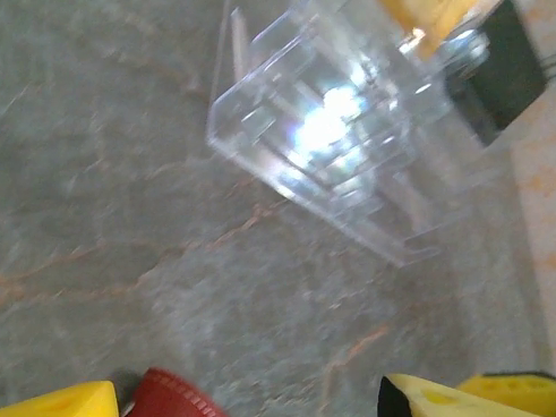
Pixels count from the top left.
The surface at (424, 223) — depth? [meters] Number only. 0.394
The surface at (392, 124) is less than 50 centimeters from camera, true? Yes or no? yes
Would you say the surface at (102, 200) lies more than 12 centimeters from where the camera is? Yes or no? yes
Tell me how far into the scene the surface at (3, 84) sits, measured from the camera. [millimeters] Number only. 139
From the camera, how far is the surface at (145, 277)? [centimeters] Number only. 16.2
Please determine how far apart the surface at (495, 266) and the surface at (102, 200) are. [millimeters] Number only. 510
